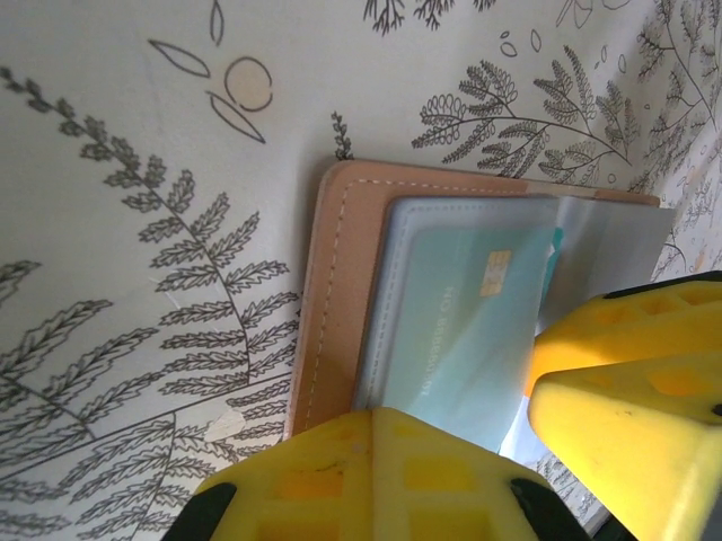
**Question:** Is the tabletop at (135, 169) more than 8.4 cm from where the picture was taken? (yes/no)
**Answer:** No

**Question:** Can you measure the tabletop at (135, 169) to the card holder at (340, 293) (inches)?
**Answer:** Around 1.5 in

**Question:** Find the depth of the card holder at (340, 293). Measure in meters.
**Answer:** Around 0.080 m

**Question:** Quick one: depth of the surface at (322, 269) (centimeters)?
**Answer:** Around 7.6 cm

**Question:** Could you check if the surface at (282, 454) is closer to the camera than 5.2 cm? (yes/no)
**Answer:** No

